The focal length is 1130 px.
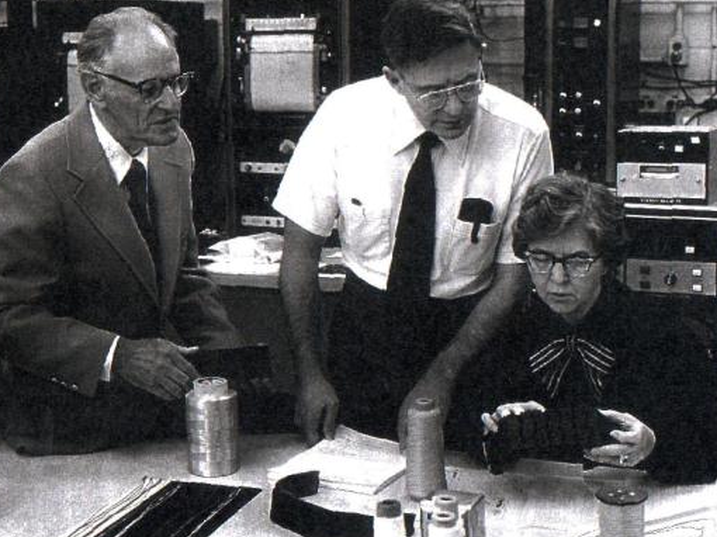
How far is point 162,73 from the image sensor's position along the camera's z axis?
206 cm

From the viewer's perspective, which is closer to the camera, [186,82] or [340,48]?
[186,82]

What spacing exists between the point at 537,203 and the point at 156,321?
724 millimetres

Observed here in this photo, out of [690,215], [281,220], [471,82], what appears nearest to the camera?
[471,82]

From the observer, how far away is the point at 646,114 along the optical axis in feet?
14.3

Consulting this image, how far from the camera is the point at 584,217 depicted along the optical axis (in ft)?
6.37

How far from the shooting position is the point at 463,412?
2.08m

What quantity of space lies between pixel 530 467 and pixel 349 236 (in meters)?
0.65

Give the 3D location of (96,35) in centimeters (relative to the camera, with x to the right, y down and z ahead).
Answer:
(-48, -43, 208)

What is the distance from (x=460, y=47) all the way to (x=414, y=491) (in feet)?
2.56

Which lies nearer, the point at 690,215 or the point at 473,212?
the point at 473,212

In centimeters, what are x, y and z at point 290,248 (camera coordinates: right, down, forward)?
(-14, -4, 229)

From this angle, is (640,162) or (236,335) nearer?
(236,335)

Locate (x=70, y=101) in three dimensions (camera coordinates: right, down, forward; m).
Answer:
(-1.03, -0.60, 4.07)

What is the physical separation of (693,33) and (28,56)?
2.50 metres

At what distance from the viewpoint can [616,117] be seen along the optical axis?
3.83m

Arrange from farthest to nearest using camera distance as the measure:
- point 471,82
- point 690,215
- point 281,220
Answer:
point 281,220
point 690,215
point 471,82

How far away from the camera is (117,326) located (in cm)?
203

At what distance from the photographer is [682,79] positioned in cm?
437

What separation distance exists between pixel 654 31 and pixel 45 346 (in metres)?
3.18

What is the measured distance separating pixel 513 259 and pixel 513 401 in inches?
11.9

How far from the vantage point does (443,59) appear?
1971 millimetres

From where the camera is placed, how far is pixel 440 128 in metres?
2.07
